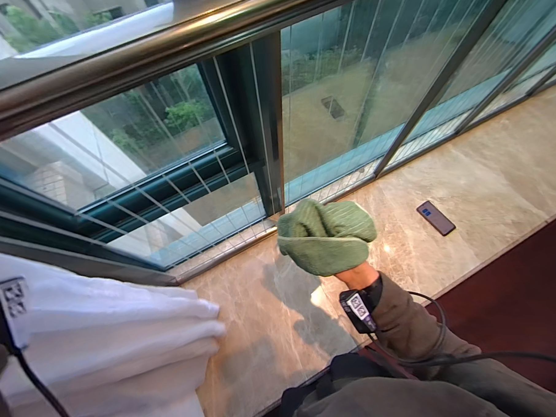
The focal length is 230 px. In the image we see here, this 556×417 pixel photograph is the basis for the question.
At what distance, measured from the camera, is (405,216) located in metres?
1.078

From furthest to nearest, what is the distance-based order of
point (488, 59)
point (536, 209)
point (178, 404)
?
1. point (488, 59)
2. point (536, 209)
3. point (178, 404)

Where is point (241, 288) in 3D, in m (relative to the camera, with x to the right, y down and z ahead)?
(-0.152, 0.330, 0.967)

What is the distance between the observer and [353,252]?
38.1 cm

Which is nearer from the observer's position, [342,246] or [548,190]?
[342,246]

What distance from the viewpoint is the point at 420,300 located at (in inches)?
38.76

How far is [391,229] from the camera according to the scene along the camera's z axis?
3.482 feet

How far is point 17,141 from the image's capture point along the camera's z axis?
3.847ft

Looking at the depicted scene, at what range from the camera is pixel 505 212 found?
104.7cm

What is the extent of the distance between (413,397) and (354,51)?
2.155 metres

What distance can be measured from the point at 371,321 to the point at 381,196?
2.800 feet

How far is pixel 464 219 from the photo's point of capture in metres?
1.037

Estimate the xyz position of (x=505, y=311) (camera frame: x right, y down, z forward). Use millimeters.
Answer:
(1120, 507, 1151)

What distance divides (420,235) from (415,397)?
36.19 inches

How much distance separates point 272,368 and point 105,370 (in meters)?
0.595

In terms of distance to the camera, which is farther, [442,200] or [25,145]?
[25,145]

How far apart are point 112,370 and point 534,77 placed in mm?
1961

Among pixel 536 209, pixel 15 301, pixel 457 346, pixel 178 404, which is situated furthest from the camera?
pixel 536 209

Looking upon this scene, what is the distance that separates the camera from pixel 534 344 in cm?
115.8

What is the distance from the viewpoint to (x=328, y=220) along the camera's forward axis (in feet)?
1.324

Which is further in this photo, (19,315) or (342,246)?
(342,246)

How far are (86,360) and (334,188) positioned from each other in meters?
0.986

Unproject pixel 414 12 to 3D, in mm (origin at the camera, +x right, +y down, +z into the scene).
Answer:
(896, -1291, 1533)
